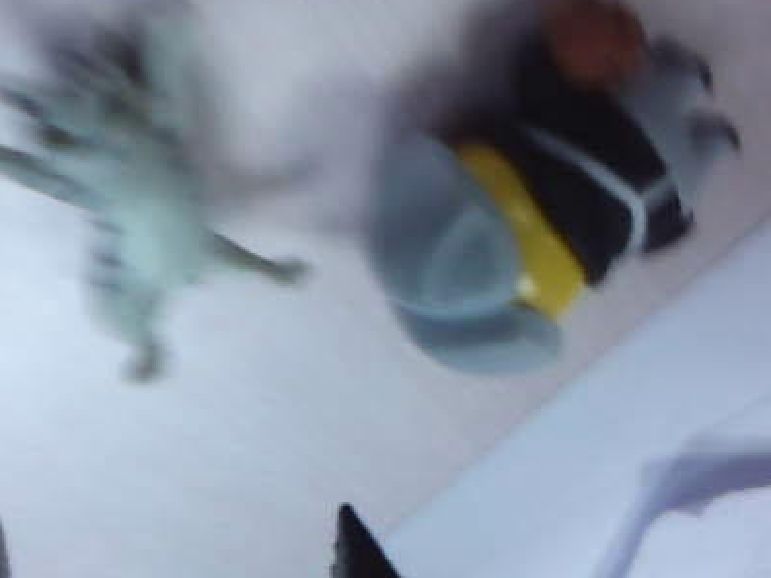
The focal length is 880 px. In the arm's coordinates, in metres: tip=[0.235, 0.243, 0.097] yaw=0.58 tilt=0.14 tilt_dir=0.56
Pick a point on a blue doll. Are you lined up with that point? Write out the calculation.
Blue doll: at (538, 205)
Spot straight below the gripper: (161, 249)
Offset right in the image ≈ 0.056 m
Offset up in the image ≈ 0.009 m
Image right, in the arm's axes = (cos(yaw), sin(yaw)) = (cos(0.58), sin(0.58)) = (0.836, 0.548)
Image up, in the arm's axes = (-sin(yaw), cos(yaw)) = (-0.548, 0.836)
Move = offset right × image right + offset up × image up = 0.056 × (0.836, 0.548) + 0.009 × (-0.548, 0.836) = (0.042, 0.038) m
New position = tip + move = (0.235, 0.243) + (0.042, 0.038) = (0.277, 0.281) m
Distance to move = √(0.042² + 0.038²) = 0.057 m
Lined up (within 0.02 m)? 0.057 ≥ 0.02, so no
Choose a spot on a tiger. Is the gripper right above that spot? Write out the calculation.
Tiger: at (119, 166)
Spot straight below the gripper: (161, 249)
Offset right in the image ≈ -0.006 m
Offset up in the image ≈ 0.015 m
Image right, in the arm's axes = (cos(yaw), sin(yaw)) = (cos(0.58), sin(0.58)) = (0.836, 0.548)
Image up, in the arm's axes = (-sin(yaw), cos(yaw)) = (-0.548, 0.836)
Move = offset right × image right + offset up × image up = -0.006 × (0.836, 0.548) + 0.015 × (-0.548, 0.836) = (-0.013, 0.009) m
New position = tip + move = (0.235, 0.243) + (-0.013, 0.009) = (0.222, 0.252) m
Distance to move = √((-0.013)² + 0.009²) = 0.016 m
Lined up (within 0.02 m)? 0.016 < 0.02, so yes
